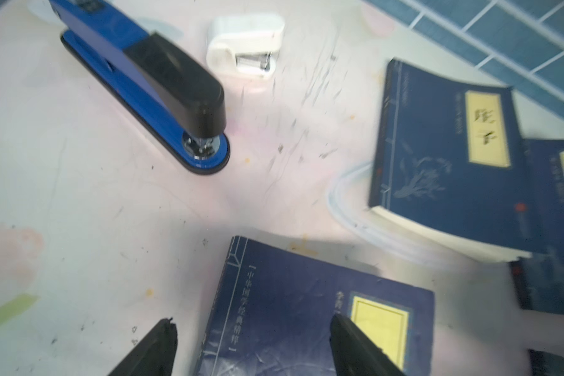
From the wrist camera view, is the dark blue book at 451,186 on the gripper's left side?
no
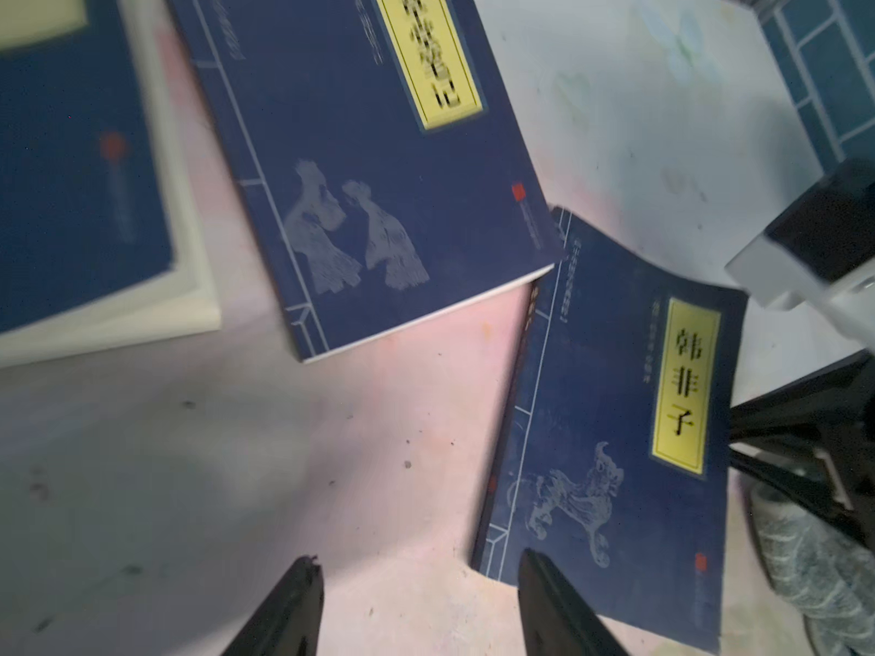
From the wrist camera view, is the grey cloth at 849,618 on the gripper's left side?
no
